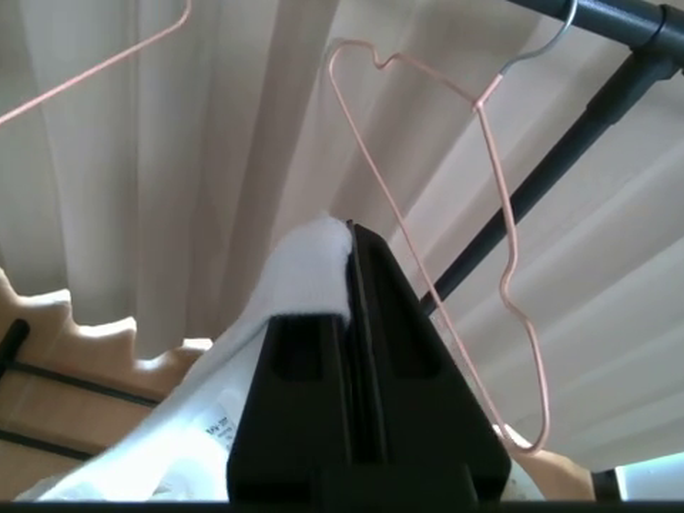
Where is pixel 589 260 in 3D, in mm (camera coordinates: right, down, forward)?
(414, 6, 811)

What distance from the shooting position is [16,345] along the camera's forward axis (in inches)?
44.79

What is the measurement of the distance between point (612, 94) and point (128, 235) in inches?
34.99

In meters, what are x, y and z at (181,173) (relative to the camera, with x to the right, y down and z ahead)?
(-0.258, -0.134, 0.722)

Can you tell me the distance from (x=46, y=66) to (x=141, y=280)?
419 millimetres

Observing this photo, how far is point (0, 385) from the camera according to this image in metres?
1.08

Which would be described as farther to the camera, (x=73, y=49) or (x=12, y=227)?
(x=12, y=227)

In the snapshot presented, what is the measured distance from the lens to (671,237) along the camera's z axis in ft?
2.38

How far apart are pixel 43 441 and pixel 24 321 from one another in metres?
0.34

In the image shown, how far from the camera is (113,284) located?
3.539 feet

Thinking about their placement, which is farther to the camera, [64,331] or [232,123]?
[64,331]

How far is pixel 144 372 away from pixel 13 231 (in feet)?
1.62

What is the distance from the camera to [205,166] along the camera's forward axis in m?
0.76

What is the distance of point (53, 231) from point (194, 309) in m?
0.37

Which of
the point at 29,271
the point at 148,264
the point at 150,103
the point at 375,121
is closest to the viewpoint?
the point at 150,103

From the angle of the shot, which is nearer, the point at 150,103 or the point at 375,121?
the point at 150,103

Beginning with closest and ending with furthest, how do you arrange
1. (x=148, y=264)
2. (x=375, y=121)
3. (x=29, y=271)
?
(x=375, y=121) → (x=148, y=264) → (x=29, y=271)

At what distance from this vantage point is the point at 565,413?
126.8 cm

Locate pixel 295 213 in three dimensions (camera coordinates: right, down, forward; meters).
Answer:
(-0.081, -0.075, 0.791)

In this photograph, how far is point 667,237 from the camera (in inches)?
28.72

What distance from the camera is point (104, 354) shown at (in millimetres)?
1221

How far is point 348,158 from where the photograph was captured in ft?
2.44

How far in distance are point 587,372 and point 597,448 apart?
47.4cm
